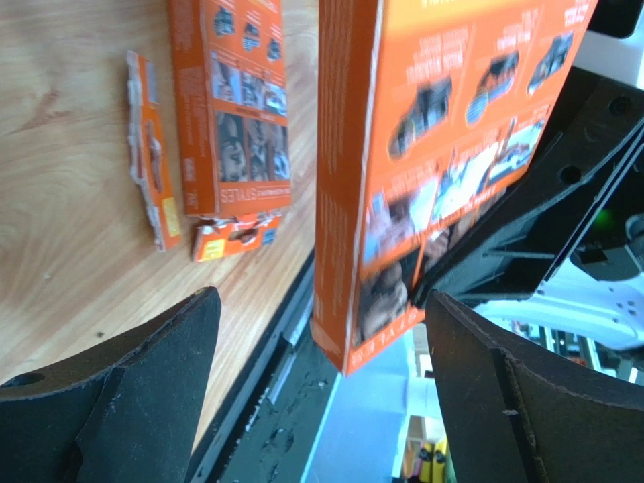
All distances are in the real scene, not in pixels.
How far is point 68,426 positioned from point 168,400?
0.039 m

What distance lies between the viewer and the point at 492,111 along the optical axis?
0.141 meters

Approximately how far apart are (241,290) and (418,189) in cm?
20.5

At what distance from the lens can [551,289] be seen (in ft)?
1.465

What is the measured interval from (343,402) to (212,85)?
404 mm

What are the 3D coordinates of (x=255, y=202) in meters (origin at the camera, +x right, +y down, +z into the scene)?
(-0.043, -0.026, 0.285)

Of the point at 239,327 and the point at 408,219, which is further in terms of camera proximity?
the point at 239,327

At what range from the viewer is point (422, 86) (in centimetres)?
11.2

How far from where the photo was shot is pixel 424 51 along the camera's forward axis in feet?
0.345

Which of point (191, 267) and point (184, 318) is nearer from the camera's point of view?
point (184, 318)

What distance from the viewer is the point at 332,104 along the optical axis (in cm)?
11.3

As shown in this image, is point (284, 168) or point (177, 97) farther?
point (284, 168)

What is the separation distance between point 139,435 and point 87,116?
6.22 inches

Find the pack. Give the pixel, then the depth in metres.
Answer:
[433, 151], 0.130 metres

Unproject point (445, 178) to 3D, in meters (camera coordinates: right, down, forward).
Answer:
(0.041, -0.021, 0.144)

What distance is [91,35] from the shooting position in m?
0.195

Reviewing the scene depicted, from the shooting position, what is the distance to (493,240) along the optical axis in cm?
17.5

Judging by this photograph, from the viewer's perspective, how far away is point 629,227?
27.6 centimetres
